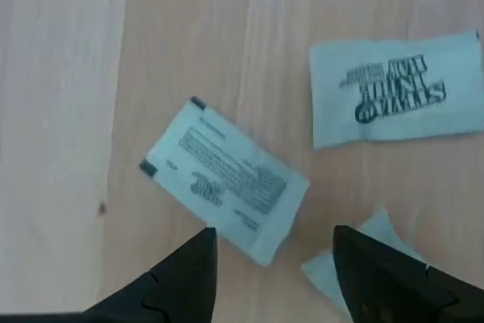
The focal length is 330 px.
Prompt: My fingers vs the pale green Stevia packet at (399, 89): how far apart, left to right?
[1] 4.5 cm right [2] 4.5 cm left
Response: 1

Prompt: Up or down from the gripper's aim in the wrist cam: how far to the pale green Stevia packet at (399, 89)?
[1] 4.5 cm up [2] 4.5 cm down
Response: 1

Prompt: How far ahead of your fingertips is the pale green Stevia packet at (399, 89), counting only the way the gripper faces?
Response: 2.5 cm

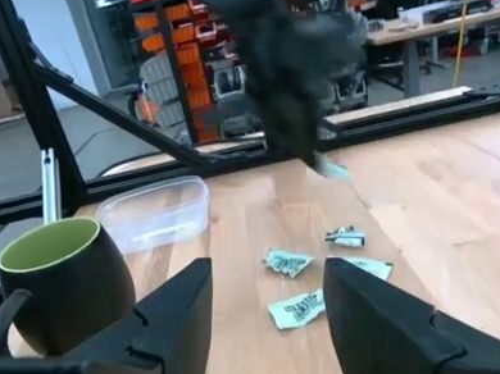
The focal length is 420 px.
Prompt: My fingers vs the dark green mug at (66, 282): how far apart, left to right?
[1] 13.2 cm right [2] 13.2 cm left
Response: 2

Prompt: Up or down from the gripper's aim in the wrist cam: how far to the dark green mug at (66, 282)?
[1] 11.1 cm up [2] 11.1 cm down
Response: 2

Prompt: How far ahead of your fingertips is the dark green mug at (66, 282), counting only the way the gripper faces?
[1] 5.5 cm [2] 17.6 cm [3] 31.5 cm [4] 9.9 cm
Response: 2

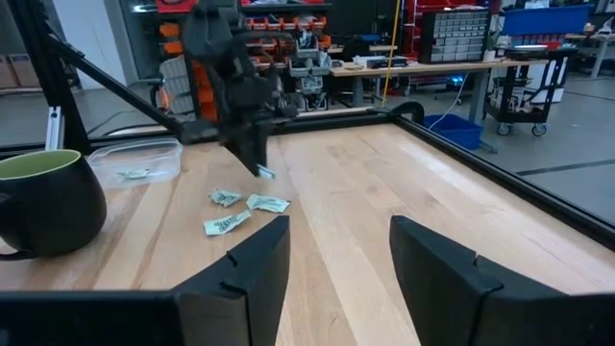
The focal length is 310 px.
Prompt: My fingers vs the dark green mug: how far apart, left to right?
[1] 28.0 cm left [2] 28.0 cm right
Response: 1

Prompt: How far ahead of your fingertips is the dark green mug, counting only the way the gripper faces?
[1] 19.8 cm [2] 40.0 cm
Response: 1

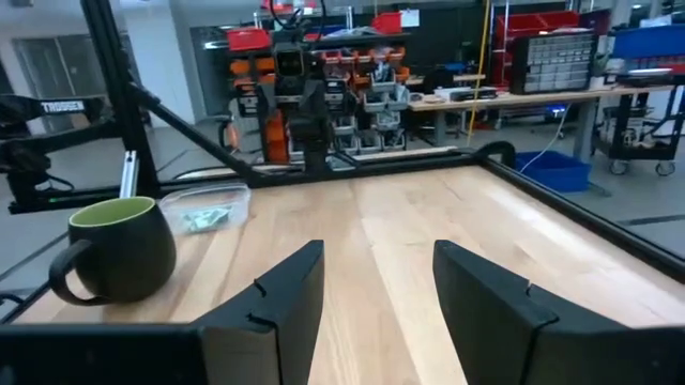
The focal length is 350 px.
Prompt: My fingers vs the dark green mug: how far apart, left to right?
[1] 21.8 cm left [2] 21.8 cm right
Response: 1

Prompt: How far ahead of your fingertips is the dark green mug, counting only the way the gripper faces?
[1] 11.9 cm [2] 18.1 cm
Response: 2

